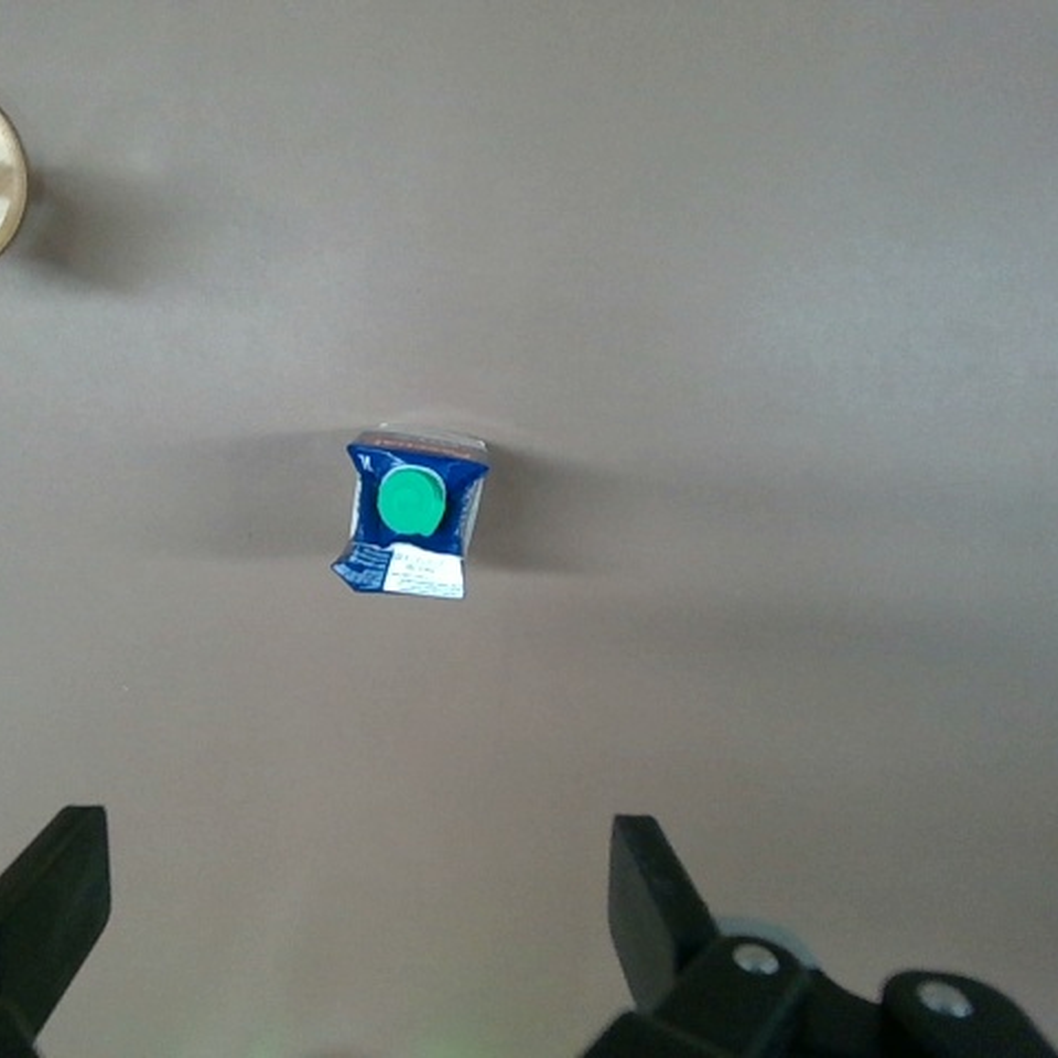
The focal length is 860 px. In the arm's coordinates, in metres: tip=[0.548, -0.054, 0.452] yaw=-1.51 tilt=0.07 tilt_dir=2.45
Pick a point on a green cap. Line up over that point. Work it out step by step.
Green cap: at (411, 490)
Going straight down, the gripper lands at: (420, 592)
Gap right in the picture ~ -0.004 m
Gap up in the picture ~ 0.050 m
Picture right, in the arm's axes = (cos(yaw), sin(yaw)) = (cos(-1.51), sin(-1.51)) = (0.061, -0.998)
Picture up, in the arm's axes = (-sin(yaw), cos(yaw)) = (0.998, 0.061)
Move = gap right * picture right + gap up * picture up = -0.004 * (0.061, -0.998) + 0.050 * (0.998, 0.061) = (0.050, 0.007) m
Goal = tip + move = (0.548, -0.054) + (0.050, 0.007) = (0.598, -0.047) m
Distance to move = sqrt(0.050**2 + 0.007**2) = 0.050 m
Lined up to begin with (within 0.02 m)? 0.050 >= 0.02, so no
